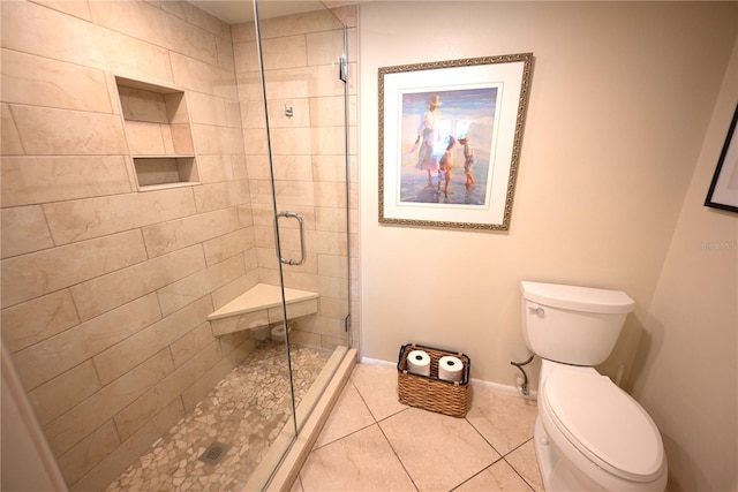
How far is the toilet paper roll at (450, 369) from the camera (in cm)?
165.8
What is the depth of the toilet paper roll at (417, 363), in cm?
172.1
